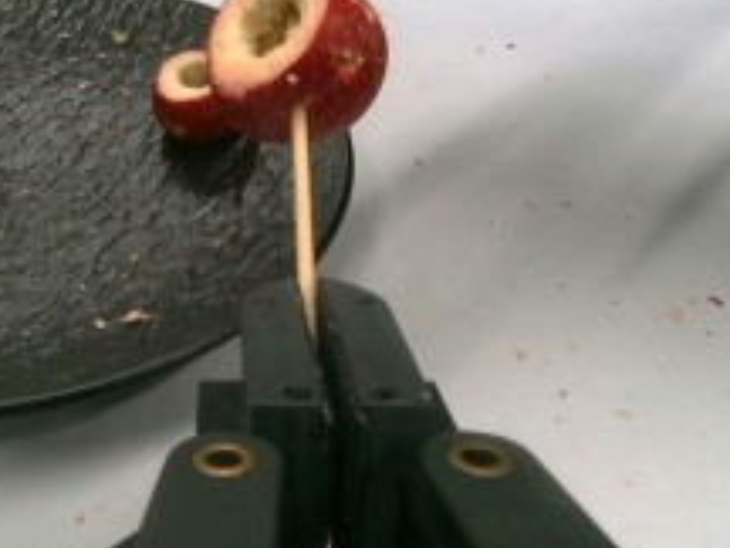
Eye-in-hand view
estimated depth of the point at column 532, row 228: 24.9 cm
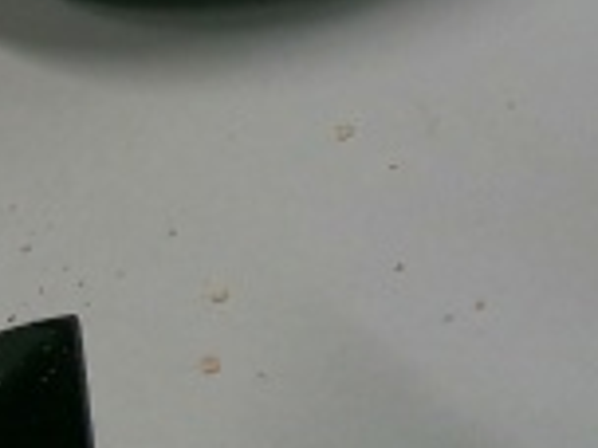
estimated depth of the white table at column 418, row 284: 13.7 cm
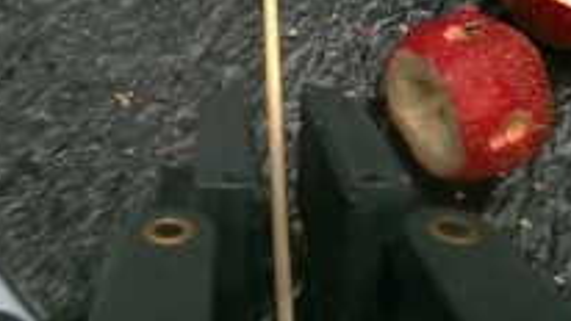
estimated depth of the point at column 206, row 9: 13.4 cm
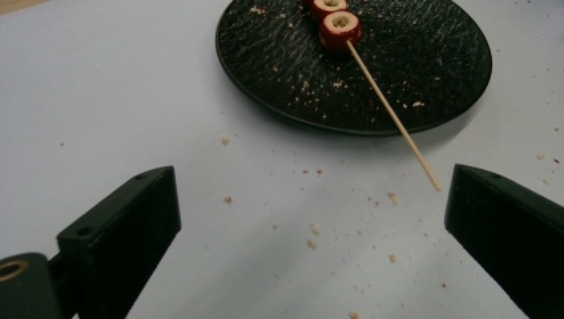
estimated depth of the plate at column 426, row 73: 21.2 cm
